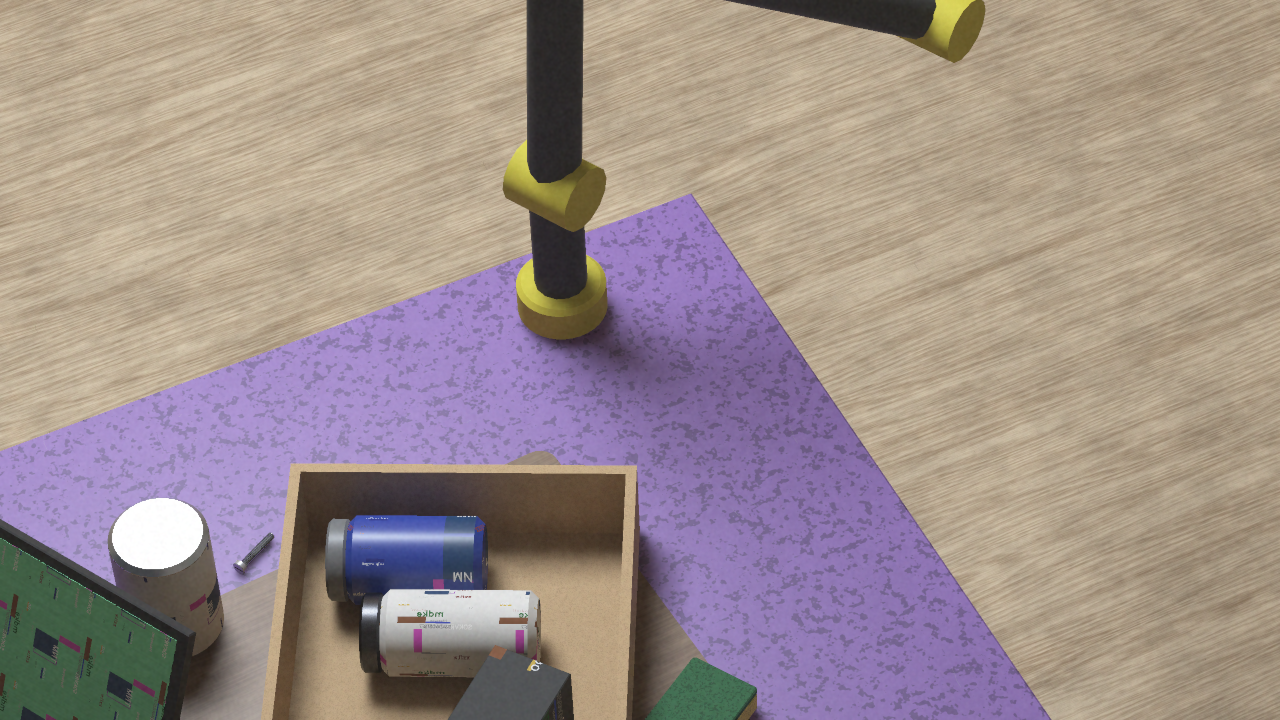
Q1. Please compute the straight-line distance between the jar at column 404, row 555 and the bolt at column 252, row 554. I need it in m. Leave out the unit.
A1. 0.14

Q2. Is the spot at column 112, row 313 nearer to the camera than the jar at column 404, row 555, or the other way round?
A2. jar at column 404, row 555

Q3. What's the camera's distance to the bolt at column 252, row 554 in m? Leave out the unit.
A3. 2.98

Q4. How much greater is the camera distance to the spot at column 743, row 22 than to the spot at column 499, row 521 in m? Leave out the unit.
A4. 1.32

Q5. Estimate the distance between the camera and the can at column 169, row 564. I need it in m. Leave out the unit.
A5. 2.85

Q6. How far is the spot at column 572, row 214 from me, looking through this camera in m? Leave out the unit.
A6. 3.02

